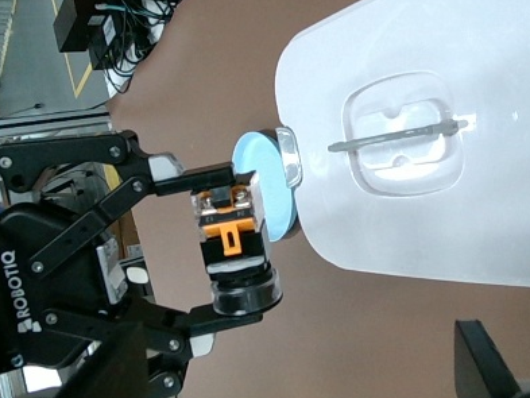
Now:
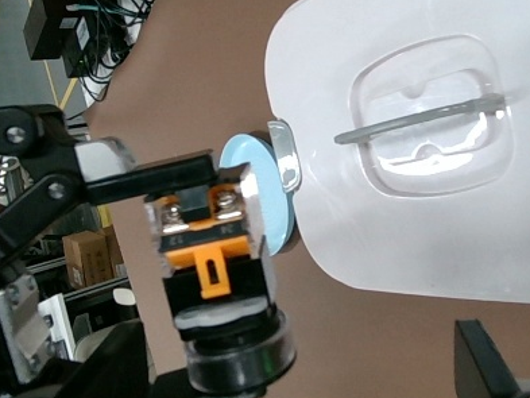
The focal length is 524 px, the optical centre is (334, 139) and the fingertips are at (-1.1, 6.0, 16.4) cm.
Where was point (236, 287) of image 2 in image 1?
[245, 249]
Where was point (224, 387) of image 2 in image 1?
[235, 312]
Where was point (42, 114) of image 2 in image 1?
[129, 137]
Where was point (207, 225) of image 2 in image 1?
[228, 210]
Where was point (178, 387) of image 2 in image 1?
[206, 314]
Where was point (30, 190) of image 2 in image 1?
[121, 186]
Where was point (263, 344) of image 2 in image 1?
[261, 286]
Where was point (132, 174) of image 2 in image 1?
[183, 177]
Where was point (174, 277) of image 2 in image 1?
[207, 241]
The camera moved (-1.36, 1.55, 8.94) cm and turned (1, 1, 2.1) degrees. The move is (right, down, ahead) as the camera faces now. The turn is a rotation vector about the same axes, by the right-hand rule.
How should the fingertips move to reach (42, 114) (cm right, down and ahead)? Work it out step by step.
Match in image 1: (129, 137)
Lens distortion: small
Without the rotation = (129, 137) rotated by (-1, -1, -2.1) degrees = (119, 154)
Disparity in x = 119 - 42 = 77 px
Pixels from centre = 119 - 334 = -215 px
Depth = (focal length * move right - pixels from centre * move ahead) / disparity = (524 * (-1.36) - (-215) * 8.94) / 77 = (-712.64 - (-1922.1)) / 77 = 1209.46 / 77 = 15.7 cm
Right of the camera: about -8.9 cm
Down from the camera: about -0.8 cm
Offset = (right, down, depth) - fingertips = (-8.9, -0.8, 15.7) - (-1.1, 6.0, 16.4) = (-7.8, -6.8, -0.7) cm
Would closing now pinch that exact spot? no
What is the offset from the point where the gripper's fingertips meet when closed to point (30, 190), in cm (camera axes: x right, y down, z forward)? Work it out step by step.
Match in image 1: (121, 186)
Lens distortion: small
Without the rotation = (121, 186) rotated by (-1, -1, -2.1) degrees = (112, 204)
Disparity in x = 112 - 30 = 82 px
Pixels from centre = 112 - 334 = -222 px
Depth = (focal length * move right - pixels from centre * move ahead) / disparity = (524 * (-1.36) - (-222) * 8.94) / 82 = (-712.64 - (-1984.68)) / 82 = 1272.04 / 82 = 15.5 cm
Right of the camera = (x - centre x) * depth / focal length = (30 - 334) * 15.5 / 524 = -9.0 cm
Down from the camera = (y - centre y) * depth / focal length = (190 - 139) * 15.5 / 524 = 1.5 cm
Offset = (right, down, depth) - fingertips = (-9.0, 1.5, 15.5) - (-1.1, 6.0, 16.4) = (-7.9, -4.5, -0.9) cm
Would closing now pinch that exact spot? no
